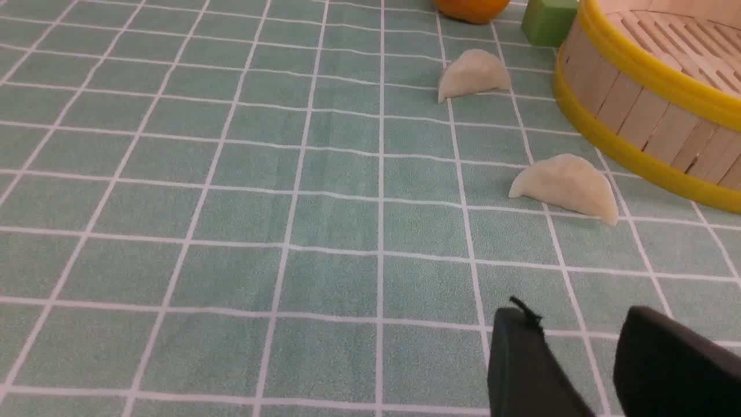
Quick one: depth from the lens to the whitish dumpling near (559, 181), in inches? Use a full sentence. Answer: In this image, the depth of the whitish dumpling near (559, 181) is roughly 11.4 inches.
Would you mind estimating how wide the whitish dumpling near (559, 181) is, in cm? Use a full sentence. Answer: To fit around the whitish dumpling near (559, 181), the fingers should spread 3.0 centimeters.
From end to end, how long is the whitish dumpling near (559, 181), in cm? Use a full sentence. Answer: In the real world, the longest dimension of the whitish dumpling near (559, 181) is about 5.1 centimeters.
